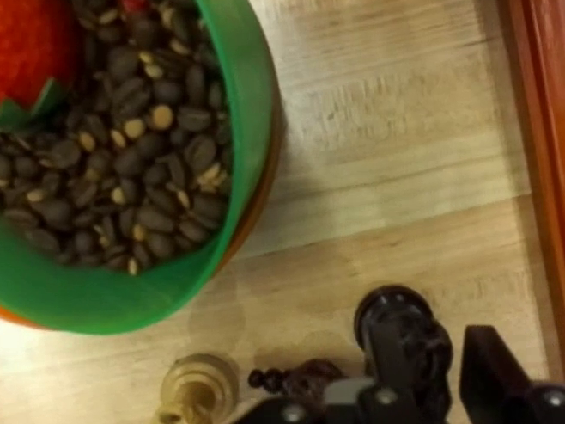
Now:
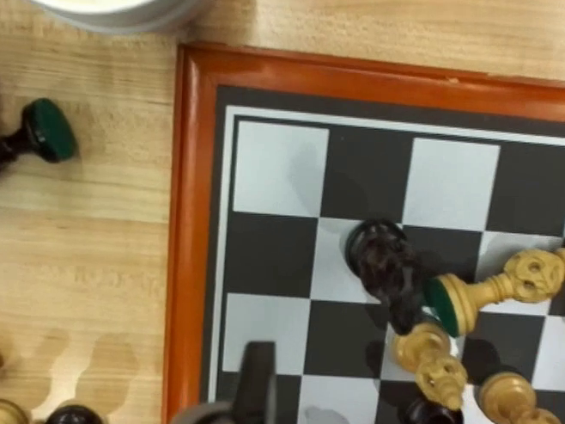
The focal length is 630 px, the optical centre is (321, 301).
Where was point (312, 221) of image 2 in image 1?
out of view
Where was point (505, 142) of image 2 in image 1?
out of view
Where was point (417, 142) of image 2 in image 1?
out of view
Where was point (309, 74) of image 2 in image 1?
out of view
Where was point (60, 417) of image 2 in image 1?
out of view
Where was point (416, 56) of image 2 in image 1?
out of view
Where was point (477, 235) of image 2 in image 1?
out of view
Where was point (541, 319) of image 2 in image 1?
out of view
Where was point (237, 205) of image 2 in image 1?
out of view
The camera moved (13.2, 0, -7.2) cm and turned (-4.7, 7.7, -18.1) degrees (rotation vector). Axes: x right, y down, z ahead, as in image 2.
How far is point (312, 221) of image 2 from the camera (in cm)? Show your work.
Same point in image 1: out of view, so can't triangulate
Depth by eye: about 29.4 cm
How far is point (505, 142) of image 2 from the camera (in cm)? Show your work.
Same point in image 1: out of view, so can't triangulate
Depth by eye: about 28.9 cm
